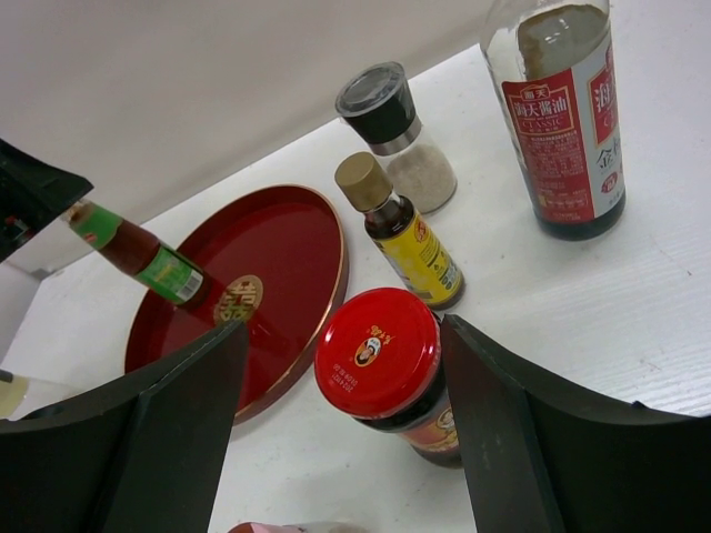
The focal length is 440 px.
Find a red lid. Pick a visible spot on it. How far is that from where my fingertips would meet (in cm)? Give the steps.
Where the fingertips would meet: at (342, 327), depth ≈ 14.9 cm
Red lid: at (379, 347), depth ≈ 20.7 cm
Forward = object depth − fingertip depth = 20.7 − 14.9 = 5.8 cm
Right of the fingertips ≈ 1.5 cm
Down from the fingertips ≈ 1.7 cm
Total distance = √(forward² + right² + down²) = √(5.8² + 1.5² + 1.7²) = 6.2 cm
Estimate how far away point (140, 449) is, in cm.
7.7
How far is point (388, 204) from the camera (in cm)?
27.9
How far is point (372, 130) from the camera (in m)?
0.35
